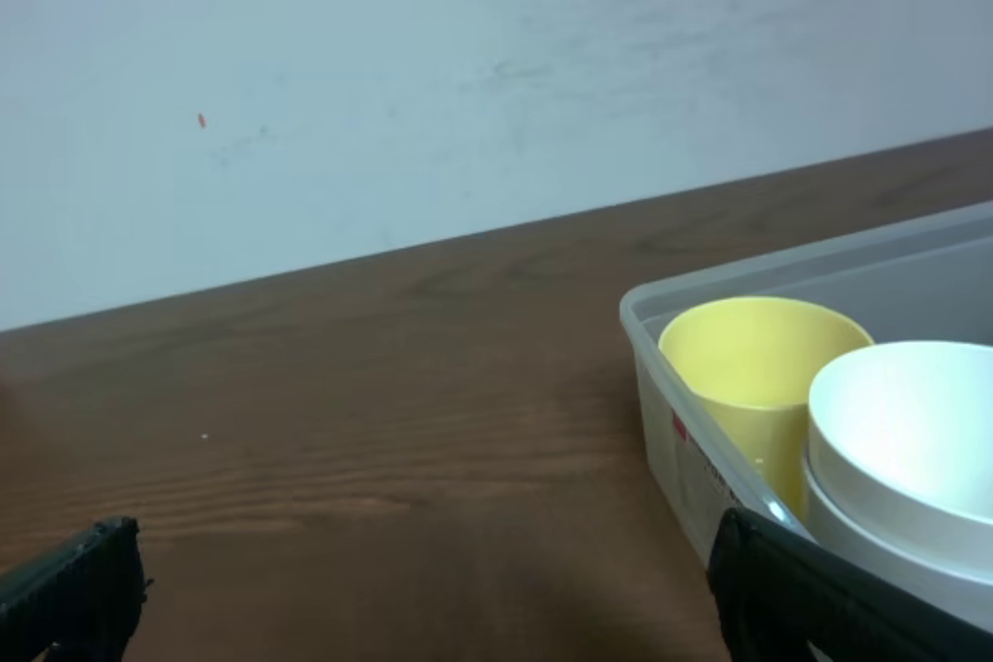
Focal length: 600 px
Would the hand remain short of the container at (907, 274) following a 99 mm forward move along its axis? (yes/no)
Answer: Yes.
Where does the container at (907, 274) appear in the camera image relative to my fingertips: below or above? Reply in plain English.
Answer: In the camera image, the container at (907, 274) is above the fingertips.
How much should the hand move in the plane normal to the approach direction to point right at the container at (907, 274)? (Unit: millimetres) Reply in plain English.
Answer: The gripper should go 227 mm right and 24 mm down.
